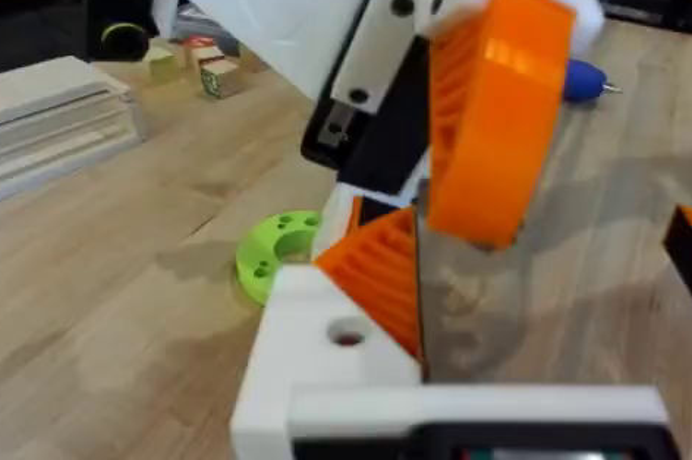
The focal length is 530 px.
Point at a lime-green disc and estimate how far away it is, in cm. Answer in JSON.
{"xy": [279, 246], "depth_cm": 38.4}
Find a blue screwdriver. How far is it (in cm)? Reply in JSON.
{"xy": [585, 78], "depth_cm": 61.6}
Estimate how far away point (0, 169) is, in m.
0.434
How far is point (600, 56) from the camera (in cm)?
76.7
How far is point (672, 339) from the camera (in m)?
0.363
